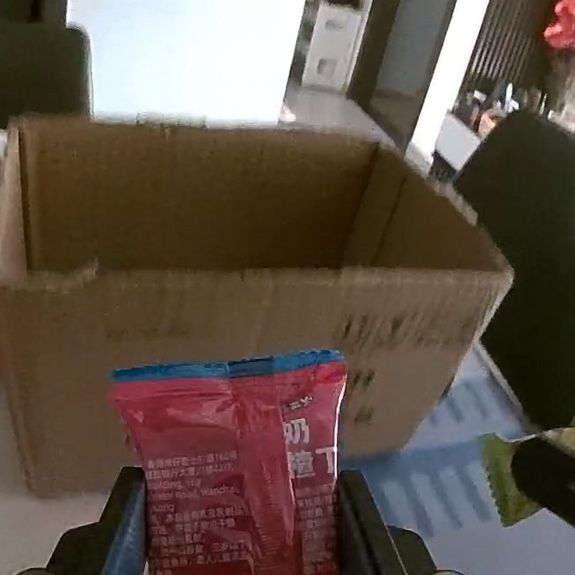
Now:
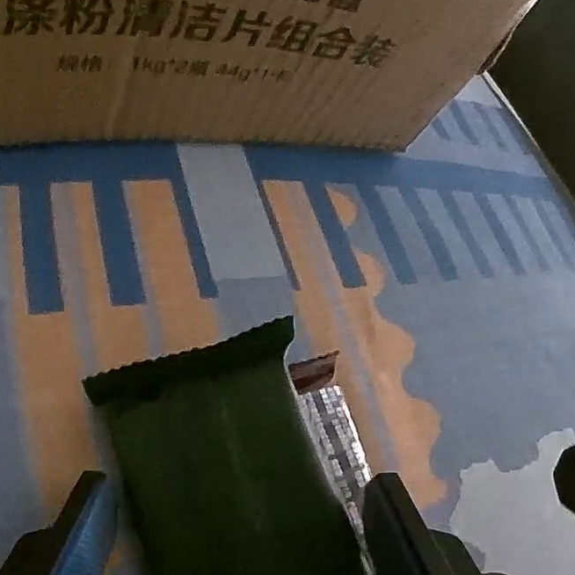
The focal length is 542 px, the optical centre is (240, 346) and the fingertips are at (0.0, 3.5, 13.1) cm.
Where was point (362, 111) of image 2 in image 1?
[367, 440]
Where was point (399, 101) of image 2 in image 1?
[390, 428]
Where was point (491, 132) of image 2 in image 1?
[476, 404]
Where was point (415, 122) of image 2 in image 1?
[407, 431]
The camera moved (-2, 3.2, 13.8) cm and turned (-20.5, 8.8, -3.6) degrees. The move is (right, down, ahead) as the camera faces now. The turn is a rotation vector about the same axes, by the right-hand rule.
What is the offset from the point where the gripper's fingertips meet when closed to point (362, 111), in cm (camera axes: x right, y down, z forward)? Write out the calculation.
Match in image 1: (367, 440)
Lens distortion: too large to triangulate
Estimated depth ≈ 18.3 cm
Right of the camera ≈ 4.5 cm
Down from the camera ≈ -8.7 cm
Offset = (right, down, depth) - fingertips = (4.5, -8.7, 18.3) - (0.0, 3.5, 13.1) = (4.5, -12.2, 5.2) cm
Between the fingers? no
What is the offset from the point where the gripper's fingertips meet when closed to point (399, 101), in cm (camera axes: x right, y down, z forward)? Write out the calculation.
Match in image 1: (390, 428)
Lens distortion: too large to triangulate
Estimated depth ≈ 18.1 cm
Right of the camera ≈ 5.9 cm
Down from the camera ≈ -9.1 cm
Offset = (right, down, depth) - fingertips = (5.9, -9.1, 18.1) - (0.0, 3.5, 13.1) = (5.9, -12.6, 5.0) cm
Between the fingers? no
